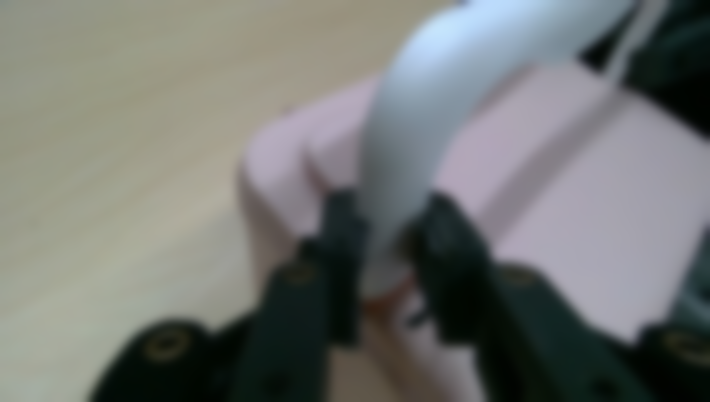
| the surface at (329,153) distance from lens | 15.0 centimetres |
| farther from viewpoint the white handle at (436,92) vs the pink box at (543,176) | the pink box |
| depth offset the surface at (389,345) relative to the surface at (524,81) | -11.3 centimetres |
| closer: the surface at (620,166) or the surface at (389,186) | the surface at (389,186) |
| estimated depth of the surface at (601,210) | 16.0 centimetres |
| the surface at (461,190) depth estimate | 15.2 centimetres |
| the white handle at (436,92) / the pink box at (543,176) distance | 11.6 centimetres |
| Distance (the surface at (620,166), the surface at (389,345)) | 15.7 centimetres |
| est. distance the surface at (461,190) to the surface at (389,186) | 7.8 centimetres |
